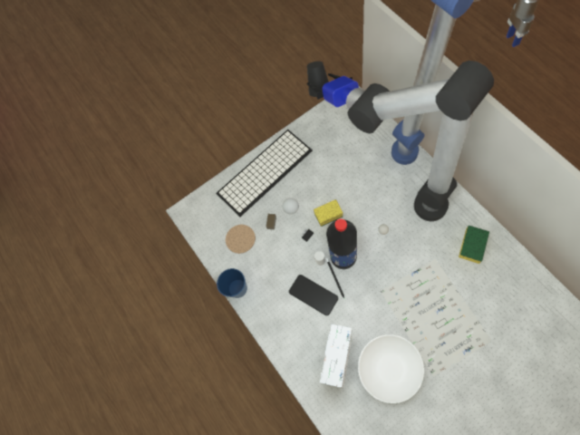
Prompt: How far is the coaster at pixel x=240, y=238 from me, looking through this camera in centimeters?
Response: 156 cm

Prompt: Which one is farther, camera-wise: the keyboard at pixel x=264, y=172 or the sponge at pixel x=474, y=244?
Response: The keyboard

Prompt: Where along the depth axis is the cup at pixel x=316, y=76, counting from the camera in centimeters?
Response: 131 cm

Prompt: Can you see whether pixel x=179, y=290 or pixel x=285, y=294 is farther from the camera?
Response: Pixel x=179, y=290

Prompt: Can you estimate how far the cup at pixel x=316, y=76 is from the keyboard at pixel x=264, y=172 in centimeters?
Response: 43 cm

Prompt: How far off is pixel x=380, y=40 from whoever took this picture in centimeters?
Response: 150 cm

